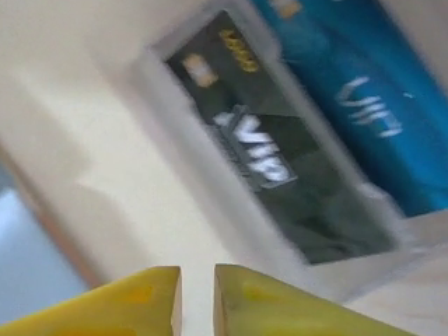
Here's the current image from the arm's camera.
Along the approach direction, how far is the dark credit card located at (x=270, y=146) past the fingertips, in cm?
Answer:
Estimated 8.7 centimeters.
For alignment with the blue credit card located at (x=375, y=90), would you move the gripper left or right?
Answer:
I'd say right.
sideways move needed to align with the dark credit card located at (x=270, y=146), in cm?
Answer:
Looks like 2.4 centimeters to the right.
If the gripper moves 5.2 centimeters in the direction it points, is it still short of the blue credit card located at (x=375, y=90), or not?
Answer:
yes
